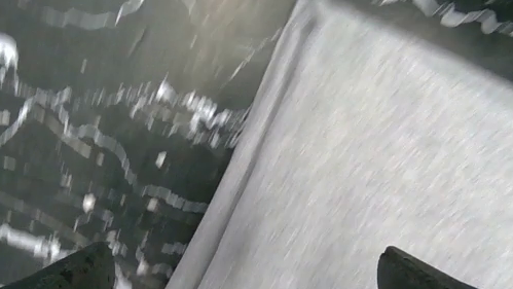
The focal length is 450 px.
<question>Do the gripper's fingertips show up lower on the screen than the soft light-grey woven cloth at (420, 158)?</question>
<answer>yes</answer>
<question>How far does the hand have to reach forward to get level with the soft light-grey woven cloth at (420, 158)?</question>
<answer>100 millimetres</answer>
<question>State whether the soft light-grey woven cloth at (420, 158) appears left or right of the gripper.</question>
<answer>right</answer>
